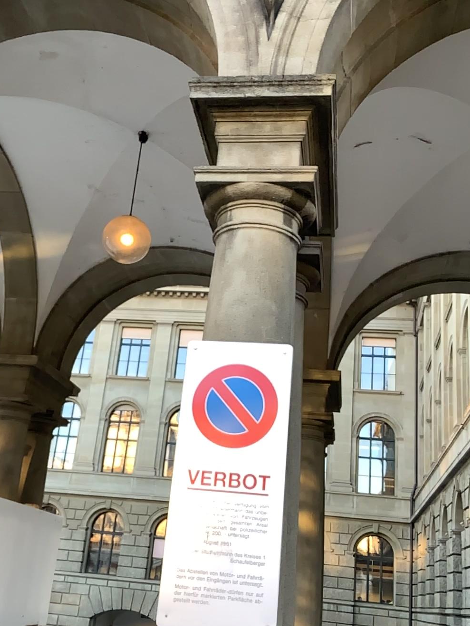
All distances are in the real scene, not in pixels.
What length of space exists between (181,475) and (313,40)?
198 cm

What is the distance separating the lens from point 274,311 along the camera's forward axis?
3015 mm

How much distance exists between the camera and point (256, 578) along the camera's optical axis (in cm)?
254

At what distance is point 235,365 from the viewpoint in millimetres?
2805

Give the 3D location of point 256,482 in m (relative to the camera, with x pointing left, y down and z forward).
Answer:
(-0.08, 0.59, 2.66)

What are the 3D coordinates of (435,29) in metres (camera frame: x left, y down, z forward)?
(-1.13, -1.61, 4.33)

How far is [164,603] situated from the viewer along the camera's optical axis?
2.57 meters

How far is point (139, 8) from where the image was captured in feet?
14.7

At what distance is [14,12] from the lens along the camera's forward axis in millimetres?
4715

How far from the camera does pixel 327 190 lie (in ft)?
12.1

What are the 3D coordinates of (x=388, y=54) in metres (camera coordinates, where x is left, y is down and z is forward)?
(-0.86, -1.44, 4.26)

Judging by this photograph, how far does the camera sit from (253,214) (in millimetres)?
3112

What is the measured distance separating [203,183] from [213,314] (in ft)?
1.86

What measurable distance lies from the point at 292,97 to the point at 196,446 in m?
1.51

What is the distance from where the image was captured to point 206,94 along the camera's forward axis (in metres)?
3.26
